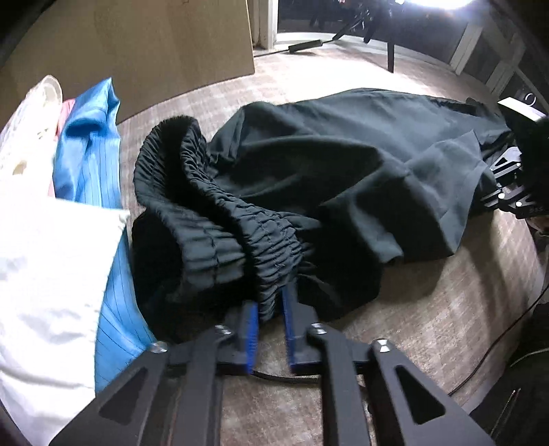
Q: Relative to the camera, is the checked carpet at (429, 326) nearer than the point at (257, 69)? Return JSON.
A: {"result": true}
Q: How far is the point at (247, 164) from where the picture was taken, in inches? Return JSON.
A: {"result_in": 6.1}
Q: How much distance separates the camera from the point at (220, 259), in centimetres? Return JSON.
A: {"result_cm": 9.0}
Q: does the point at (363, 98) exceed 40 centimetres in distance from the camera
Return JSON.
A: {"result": false}
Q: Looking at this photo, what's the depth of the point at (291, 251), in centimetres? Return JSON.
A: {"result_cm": 11.3}
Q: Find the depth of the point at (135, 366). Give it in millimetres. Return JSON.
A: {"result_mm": 47}
